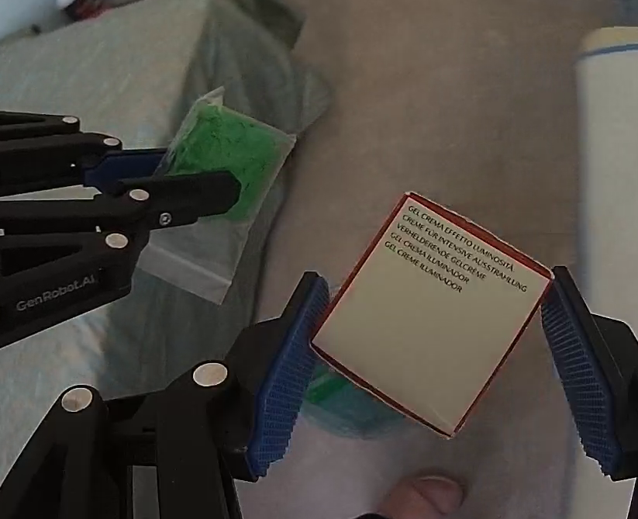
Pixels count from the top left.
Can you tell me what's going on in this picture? Two black grippers with blue pads are in view, one holding a clear bag with something green inside and the other with a cream box with red edges between its jaws.
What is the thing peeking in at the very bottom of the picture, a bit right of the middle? It looks like the tip of someone's bare toe.
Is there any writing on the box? Yes, there are several lines of dark text printed on it.
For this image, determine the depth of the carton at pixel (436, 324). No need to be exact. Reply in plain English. Roughly 4 inches.
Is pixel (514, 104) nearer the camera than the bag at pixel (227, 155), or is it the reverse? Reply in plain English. Closer: the bag at pixel (227, 155)
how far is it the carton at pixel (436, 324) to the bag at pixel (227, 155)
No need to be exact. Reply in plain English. Around 5 inches.
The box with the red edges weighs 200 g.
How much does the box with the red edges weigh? It weighs 200 g.
